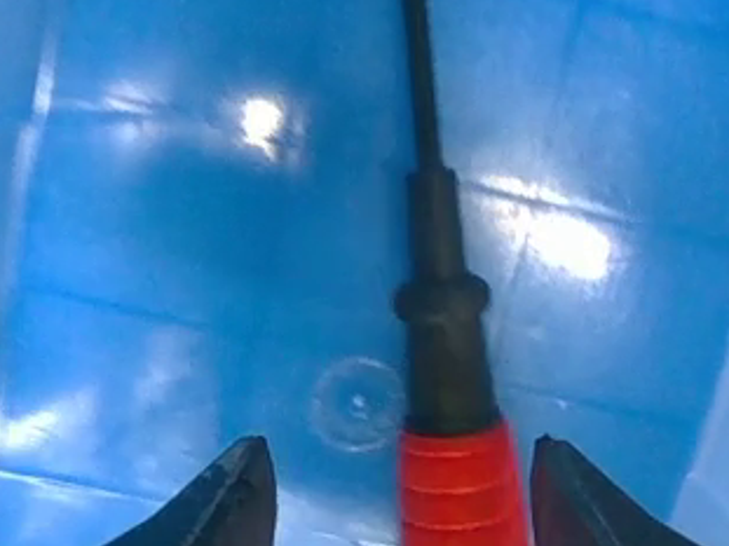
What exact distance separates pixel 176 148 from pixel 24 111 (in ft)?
0.081

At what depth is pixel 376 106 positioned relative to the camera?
17.3cm

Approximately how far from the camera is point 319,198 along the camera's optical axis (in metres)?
0.176

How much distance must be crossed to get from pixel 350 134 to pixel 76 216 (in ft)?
0.160

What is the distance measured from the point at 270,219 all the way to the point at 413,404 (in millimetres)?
41

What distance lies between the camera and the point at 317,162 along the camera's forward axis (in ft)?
0.573

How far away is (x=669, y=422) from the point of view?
0.183m

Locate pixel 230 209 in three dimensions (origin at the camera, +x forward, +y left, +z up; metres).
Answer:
(0.176, 0.023, 0.011)

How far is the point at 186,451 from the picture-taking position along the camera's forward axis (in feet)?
0.600

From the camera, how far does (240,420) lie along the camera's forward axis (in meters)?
0.182

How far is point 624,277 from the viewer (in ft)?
0.586

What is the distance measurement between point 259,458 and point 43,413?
64 millimetres

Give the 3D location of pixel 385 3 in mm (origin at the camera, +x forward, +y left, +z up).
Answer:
(171, -4, 44)

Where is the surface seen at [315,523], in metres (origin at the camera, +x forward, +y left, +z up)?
(0.186, 0.009, -0.047)

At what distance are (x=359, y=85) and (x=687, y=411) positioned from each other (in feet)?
0.274

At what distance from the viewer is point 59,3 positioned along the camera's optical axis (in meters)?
0.169

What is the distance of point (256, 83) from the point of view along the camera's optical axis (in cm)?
17.2
